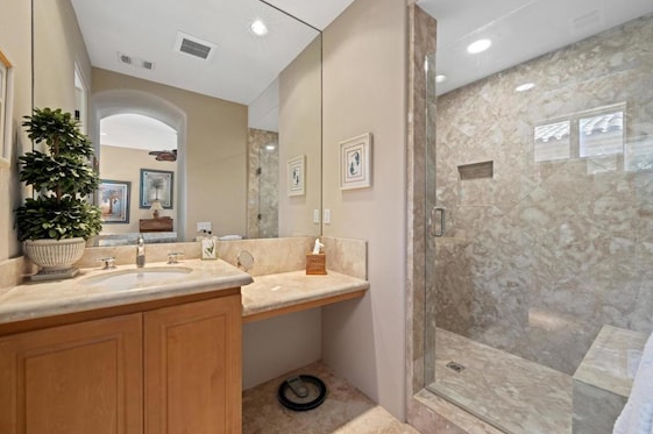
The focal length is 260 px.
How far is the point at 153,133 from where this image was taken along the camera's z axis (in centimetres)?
152

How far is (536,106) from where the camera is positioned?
213cm

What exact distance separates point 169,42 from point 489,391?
114 inches

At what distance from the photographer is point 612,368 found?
4.25ft

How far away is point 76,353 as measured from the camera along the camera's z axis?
32.3 inches

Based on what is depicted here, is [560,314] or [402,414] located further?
[560,314]

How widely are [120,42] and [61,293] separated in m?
1.39

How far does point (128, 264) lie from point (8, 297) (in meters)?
0.60

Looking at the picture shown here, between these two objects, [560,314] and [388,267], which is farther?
[560,314]

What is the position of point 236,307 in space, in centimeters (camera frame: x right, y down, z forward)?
(-41, 41, 116)

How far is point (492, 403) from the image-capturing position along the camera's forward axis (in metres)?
1.52

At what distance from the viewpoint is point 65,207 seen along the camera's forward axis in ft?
3.48

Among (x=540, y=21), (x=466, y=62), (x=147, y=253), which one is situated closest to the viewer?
(x=147, y=253)

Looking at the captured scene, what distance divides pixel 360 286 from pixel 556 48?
2.21 m

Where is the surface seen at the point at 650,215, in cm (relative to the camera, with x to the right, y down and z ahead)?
(181, 0, 156)

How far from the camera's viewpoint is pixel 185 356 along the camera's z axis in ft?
3.38

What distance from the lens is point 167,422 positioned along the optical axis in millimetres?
989

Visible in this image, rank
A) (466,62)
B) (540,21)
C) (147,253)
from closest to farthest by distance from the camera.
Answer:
(147,253) < (540,21) < (466,62)

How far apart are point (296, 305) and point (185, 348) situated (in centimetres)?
56

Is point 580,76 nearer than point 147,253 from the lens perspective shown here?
No

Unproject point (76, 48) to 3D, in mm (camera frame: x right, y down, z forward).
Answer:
(-1323, -884, 1345)

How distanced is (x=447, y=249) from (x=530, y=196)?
75cm

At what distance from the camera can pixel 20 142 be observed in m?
1.03
